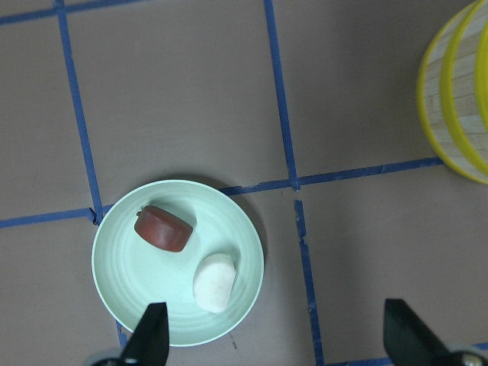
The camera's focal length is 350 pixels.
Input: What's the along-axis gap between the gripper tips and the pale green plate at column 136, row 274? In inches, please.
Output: 10.4 inches
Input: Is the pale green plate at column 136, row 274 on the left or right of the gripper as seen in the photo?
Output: left
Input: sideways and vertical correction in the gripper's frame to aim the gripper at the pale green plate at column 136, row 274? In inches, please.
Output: 5.9 inches left, 3.3 inches down
